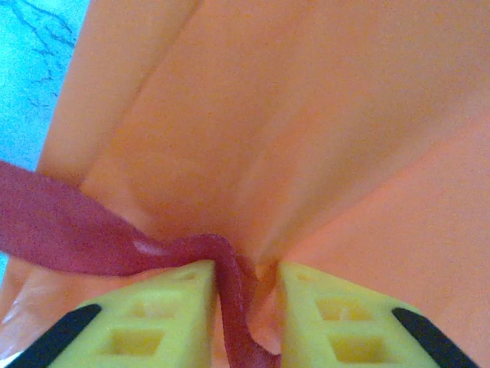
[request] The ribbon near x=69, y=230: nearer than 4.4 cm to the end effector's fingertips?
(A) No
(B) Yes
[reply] (A)
